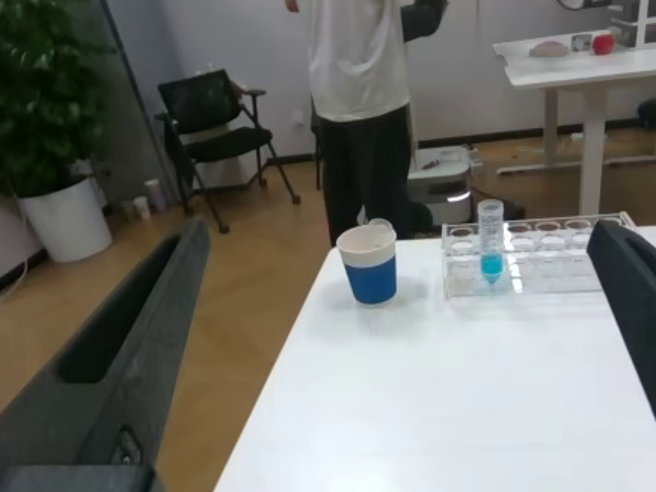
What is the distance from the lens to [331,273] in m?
0.75

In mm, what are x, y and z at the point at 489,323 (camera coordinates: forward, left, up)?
(574, -195, -94)

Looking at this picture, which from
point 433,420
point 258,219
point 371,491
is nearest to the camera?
point 371,491

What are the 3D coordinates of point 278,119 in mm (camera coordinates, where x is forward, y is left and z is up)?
(3770, 372, 961)

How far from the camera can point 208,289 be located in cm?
228.7

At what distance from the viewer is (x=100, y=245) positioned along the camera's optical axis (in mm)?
2931

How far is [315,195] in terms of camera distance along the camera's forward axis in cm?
308.7

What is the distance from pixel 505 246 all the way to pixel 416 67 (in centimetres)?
299.7

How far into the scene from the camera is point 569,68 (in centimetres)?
172.1

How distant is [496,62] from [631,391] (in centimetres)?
323.5

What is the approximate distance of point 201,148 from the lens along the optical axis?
112.85 inches

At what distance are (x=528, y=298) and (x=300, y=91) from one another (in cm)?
331.1

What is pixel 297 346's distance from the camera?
0.61 metres

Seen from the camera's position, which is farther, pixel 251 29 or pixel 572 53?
pixel 251 29

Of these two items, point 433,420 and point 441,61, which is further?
point 441,61

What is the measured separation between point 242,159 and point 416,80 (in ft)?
4.37

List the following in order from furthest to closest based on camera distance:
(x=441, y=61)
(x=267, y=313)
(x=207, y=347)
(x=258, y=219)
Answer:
(x=441, y=61) > (x=258, y=219) > (x=267, y=313) > (x=207, y=347)

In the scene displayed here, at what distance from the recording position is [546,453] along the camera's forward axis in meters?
0.41

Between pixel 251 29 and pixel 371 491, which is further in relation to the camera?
pixel 251 29

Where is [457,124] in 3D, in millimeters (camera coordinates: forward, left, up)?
(3496, -947, 882)

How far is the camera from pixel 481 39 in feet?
10.44

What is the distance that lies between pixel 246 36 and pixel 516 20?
185.2 centimetres

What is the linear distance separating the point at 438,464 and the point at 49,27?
286.0cm
